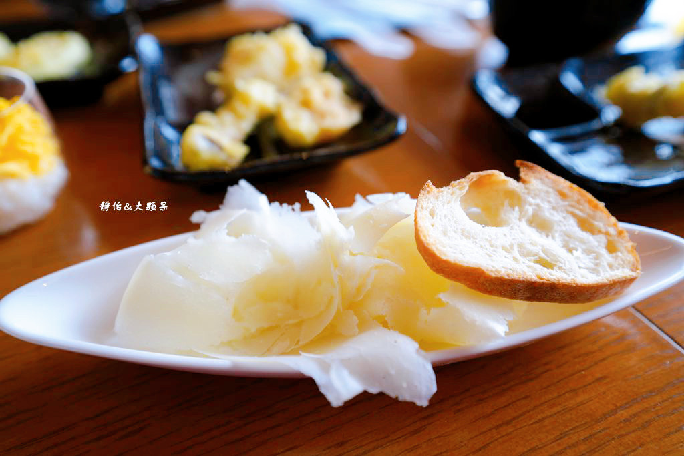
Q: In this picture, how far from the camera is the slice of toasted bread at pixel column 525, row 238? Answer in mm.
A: Somewhere near 228 mm.
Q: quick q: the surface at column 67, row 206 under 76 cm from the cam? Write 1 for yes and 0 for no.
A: 1
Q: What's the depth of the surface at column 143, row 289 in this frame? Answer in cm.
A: 21.4 cm or so.
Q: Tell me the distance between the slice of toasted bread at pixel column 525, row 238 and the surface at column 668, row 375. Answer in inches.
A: Roughly 2.6 in in a straight line.
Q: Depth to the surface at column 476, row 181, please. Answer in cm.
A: Maybe 23.8 cm.
